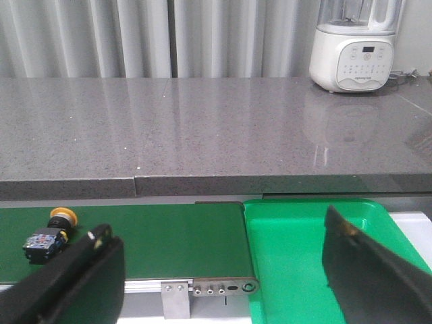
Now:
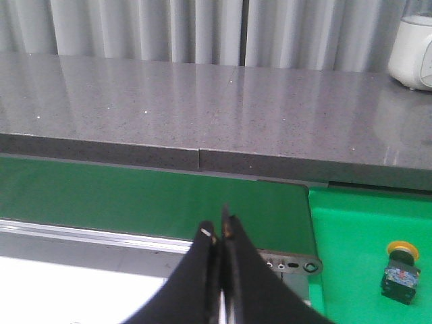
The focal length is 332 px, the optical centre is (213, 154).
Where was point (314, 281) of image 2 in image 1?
[253, 298]
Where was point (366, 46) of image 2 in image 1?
[289, 52]
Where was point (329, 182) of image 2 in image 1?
[263, 194]
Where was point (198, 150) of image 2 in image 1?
[133, 178]
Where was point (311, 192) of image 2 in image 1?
[247, 205]
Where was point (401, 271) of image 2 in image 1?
hidden
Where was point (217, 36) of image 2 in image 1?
[146, 49]
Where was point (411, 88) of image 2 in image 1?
[330, 91]
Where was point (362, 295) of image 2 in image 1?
[298, 302]
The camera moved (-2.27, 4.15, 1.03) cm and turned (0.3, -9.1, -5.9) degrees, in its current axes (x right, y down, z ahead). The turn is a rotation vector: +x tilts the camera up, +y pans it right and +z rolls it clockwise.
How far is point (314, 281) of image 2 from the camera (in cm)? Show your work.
Same point in image 1: (253, 298)
Lens distortion: small
Without the rotation = (253, 298) rotated by (-0.3, 9.1, 5.9) degrees = (292, 311)
Parallax in y = 311 − 281 = 30 px
Pixels from centre = 311 − 154 = 157 px
Depth = (focal length × move down − pixels from centre × move ahead) / parallax = (332 × 4.15 − 157 × 1.03) / 30 = (1377.8 − 161.71) / 30 = 1216.09 / 30 = 40.5 cm
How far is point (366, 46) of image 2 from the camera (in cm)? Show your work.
Same point in image 1: (289, 52)
Lens distortion: small
Without the rotation = (289, 52) rotated by (-0.3, 9.1, 5.9) degrees = (358, 60)
Parallax in y = 60 − 46 = 14 px
Pixels from centre = 60 − 154 = -94 px
Depth = (focal length × move down − pixels from centre × move ahead) / parallax = (332 × 4.15 − (-94) × 1.03) / 14 = (1377.8 − (-96.82)) / 14 = 1474.62 / 14 = 105.3 cm
